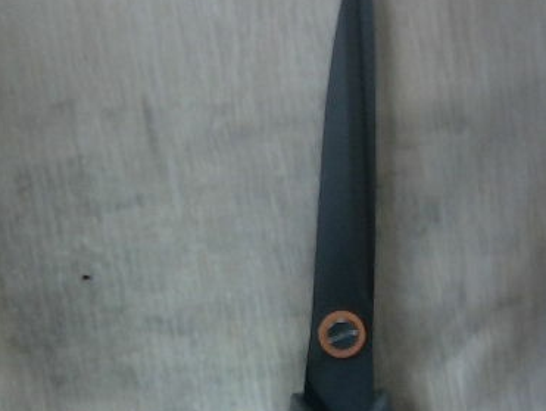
### Find the distance between the spot at pixel (90, 268) and the camera. Tell me briefly.
161 mm.

### Looking at this photo, what's the depth of the spot at pixel (429, 345)? Tell me briefly.
Close to 156 mm.

### Is the spot at pixel (115, 75) in excess of 110 mm from the lens? (yes/no)
Yes

### How far into the scene is the spot at pixel (402, 327), counting from the camera? Tell me briefly.
156 mm or so.

### Give me the depth of the spot at pixel (200, 186). Tell me briefly.
157 mm or so.

### How far does the camera sit from the spot at pixel (409, 150)? Tell me briefly.
Roughly 153 mm from the viewpoint.

### Estimate the distance that separates the spot at pixel (90, 268) and the spot at pixel (115, 75). Tell me briefly.
Around 45 mm, point to point.

### Depth of the spot at pixel (401, 184) from the viewer? Tell me briefly.
It's 154 mm away.

